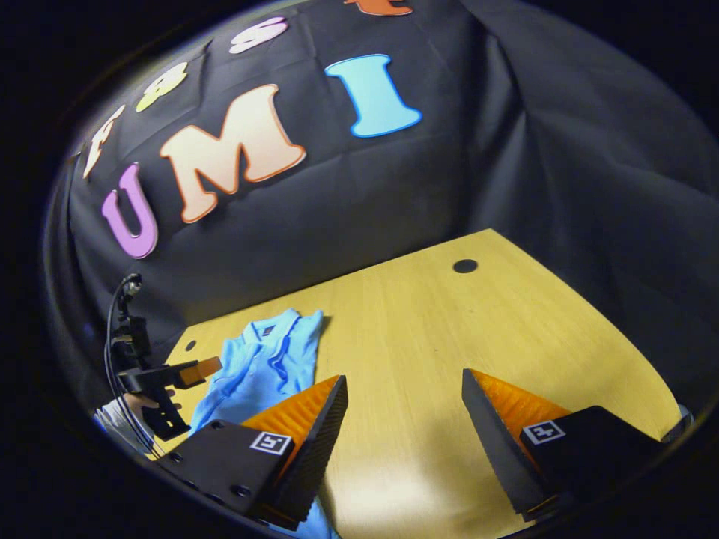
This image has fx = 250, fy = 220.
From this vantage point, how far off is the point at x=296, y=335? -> 47.8 cm
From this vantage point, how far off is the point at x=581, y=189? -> 37.7 cm
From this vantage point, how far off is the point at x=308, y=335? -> 44.2 cm
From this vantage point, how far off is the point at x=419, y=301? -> 43.4 cm
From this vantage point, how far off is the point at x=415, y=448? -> 19.5 cm
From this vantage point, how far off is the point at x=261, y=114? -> 43.6 cm
